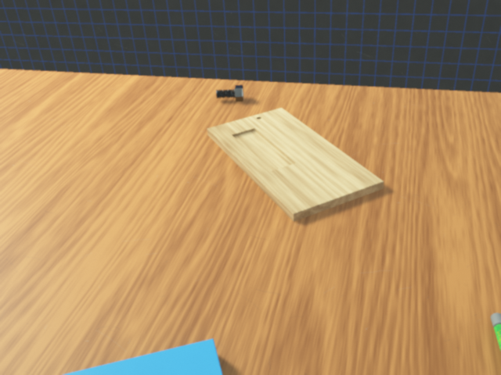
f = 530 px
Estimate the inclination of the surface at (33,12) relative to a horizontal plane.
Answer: Approx. 90°.
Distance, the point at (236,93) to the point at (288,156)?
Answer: Approx. 0.169 meters.
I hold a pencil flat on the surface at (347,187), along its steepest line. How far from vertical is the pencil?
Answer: Approx. 90°.
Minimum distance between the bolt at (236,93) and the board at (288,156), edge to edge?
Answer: Approx. 0.055 meters.
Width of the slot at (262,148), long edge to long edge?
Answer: Approx. 0.029 meters.
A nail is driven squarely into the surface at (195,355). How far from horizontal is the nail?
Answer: Approx. 90°.
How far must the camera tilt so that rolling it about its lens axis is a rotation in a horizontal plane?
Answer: Approx. 56°.
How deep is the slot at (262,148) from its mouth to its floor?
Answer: Approx. 0.003 meters.
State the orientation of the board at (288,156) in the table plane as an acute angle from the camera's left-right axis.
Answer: Approx. 63°.
